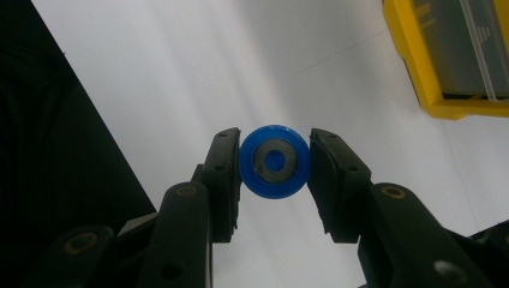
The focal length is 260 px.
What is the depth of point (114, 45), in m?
0.270
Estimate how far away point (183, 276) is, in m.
0.048
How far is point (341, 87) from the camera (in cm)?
29.0
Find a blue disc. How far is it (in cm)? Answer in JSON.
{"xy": [274, 150], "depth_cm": 9.0}
